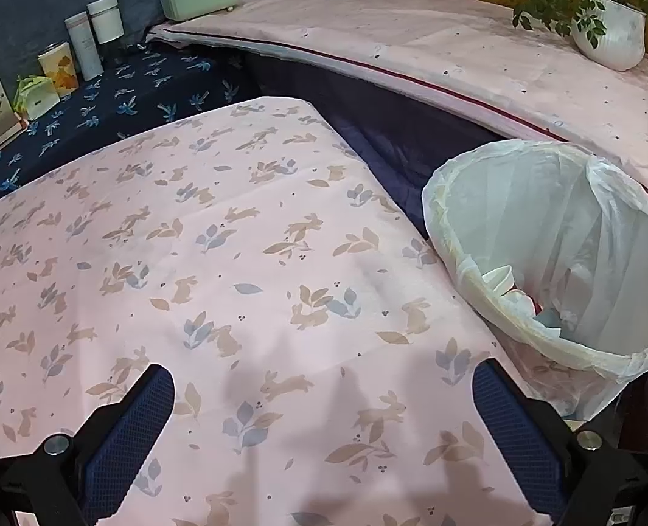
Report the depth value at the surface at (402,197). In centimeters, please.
Close to 77.1 centimeters.
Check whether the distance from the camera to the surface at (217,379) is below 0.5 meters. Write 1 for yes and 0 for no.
1
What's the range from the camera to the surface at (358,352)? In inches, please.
Close to 8.7 inches.
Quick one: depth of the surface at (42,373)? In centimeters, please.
The camera is 21.5 centimeters from the surface at (42,373).
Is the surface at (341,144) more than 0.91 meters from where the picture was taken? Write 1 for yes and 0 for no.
0
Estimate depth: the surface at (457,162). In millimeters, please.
308 millimeters.
